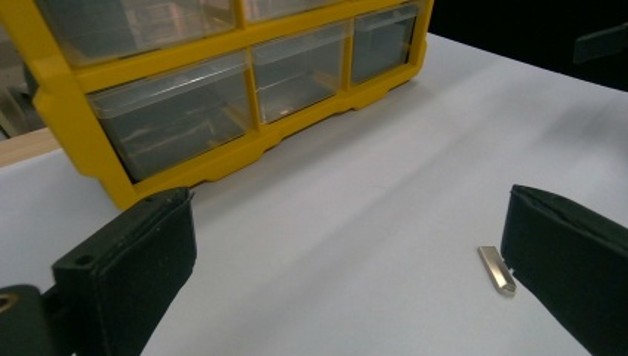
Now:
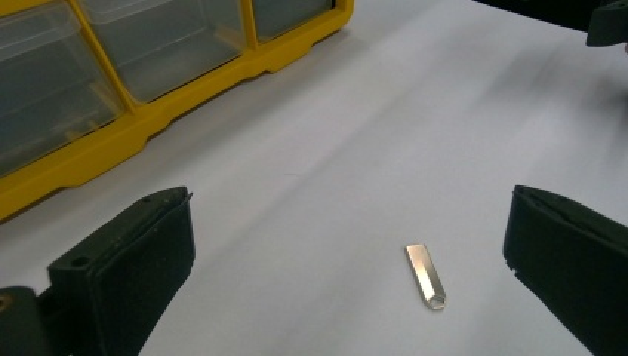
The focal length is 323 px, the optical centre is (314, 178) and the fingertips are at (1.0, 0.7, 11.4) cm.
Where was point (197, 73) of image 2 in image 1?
[304, 105]
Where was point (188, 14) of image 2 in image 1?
[294, 62]
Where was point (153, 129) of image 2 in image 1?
[269, 144]
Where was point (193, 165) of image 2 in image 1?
[299, 173]
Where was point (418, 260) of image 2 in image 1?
[490, 258]
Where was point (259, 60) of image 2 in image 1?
[349, 99]
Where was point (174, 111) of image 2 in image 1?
[285, 132]
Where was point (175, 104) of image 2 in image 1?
[287, 126]
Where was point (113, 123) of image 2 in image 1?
[243, 137]
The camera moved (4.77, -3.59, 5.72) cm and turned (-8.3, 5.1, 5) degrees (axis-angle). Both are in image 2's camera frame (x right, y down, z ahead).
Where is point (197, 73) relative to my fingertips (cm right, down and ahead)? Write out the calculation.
Same point in image 1: (304, 105)
Lens distortion: small
With the camera's turn undone = (304, 105) rotated by (8.3, -5.1, -5) degrees = (265, 56)
Parallax in x = 265 - 197 = 68 px
Pixels from centre = 265 - 314 = -49 px
Depth = (focal length × move right - pixels from centre × move ahead) / parallax = (323 × 4.77 - (-49) × 5.72) / 68 = (1540.71 - (-280.28)) / 68 = 1820.99 / 68 = 26.8 cm
Right of the camera = (x - centre x) × depth / focal length = (197 - 314) × 26.8 / 323 = -9.7 cm
Down from the camera = (y - centre y) × depth / focal length = (73 - 178) × 26.8 / 323 = -8.7 cm
Offset = (right, down, depth) - fingertips = (-9.7, -8.7, 26.8) - (1.0, 0.7, 11.4) = (-10.7, -9.4, 15.4) cm
Between the fingers? no
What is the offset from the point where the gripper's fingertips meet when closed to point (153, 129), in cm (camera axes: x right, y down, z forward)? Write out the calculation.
Same point in image 1: (269, 144)
Lens distortion: small
With the camera's turn undone = (269, 144) rotated by (8.3, -5.1, -5) degrees = (233, 100)
Parallax in x = 233 - 153 = 80 px
Pixels from centre = 233 - 314 = -81 px
Depth = (focal length × move right - pixels from centre × move ahead) / parallax = (323 × 4.77 - (-81) × 5.72) / 80 = (1540.71 - (-463.32)) / 80 = 2004.03 / 80 = 25.1 cm
Right of the camera = (x - centre x) × depth / focal length = (153 - 314) × 25.1 / 323 = -12.5 cm
Down from the camera = (y - centre y) × depth / focal length = (129 - 178) × 25.1 / 323 = -3.8 cm
Offset = (right, down, depth) - fingertips = (-12.5, -3.8, 25.1) - (1.0, 0.7, 11.4) = (-13.5, -4.5, 13.7) cm
Between the fingers? no
